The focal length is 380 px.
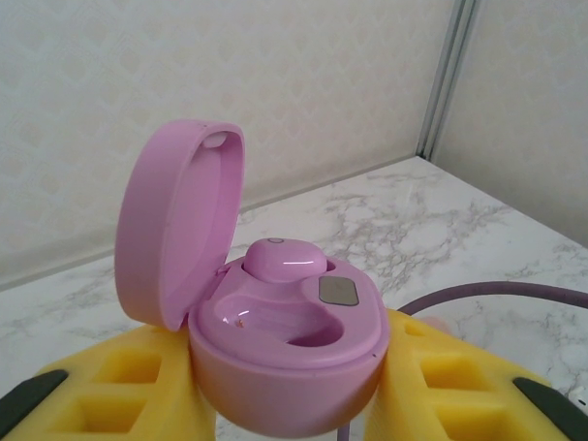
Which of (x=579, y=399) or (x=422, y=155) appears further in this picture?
(x=422, y=155)

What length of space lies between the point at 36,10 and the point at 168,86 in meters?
0.160

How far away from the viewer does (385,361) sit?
7.0cm

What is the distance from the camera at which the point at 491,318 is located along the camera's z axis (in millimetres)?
508

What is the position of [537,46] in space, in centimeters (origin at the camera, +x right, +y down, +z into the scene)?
(43.2, -31.0, 67.7)

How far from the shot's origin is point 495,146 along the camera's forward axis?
799 millimetres

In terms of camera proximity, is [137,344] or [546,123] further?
[546,123]

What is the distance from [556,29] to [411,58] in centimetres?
23.7

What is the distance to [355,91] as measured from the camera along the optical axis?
0.710 m

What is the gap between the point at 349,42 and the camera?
2.091 ft

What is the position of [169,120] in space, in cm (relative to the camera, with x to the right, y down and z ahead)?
(-17.6, -14.1, 52.9)

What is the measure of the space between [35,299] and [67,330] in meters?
0.077

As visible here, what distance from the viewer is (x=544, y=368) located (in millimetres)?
451

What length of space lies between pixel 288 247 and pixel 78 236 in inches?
21.68

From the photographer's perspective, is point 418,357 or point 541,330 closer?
point 418,357

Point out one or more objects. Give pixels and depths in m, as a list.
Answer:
- purple charging case (297, 397): 0.061 m

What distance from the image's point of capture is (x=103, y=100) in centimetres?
46.4

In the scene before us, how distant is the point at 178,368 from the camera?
0.211 ft
